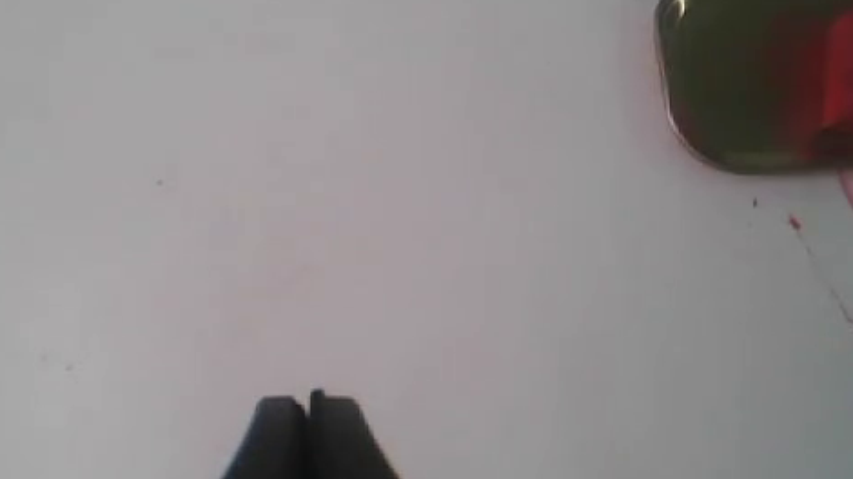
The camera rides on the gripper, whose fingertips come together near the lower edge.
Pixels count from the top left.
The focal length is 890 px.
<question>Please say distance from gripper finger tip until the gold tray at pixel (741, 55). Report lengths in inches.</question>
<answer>11.5</answer>
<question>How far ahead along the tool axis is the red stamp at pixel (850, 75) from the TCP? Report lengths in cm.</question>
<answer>23.1</answer>
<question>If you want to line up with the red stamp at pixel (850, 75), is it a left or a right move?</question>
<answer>right</answer>
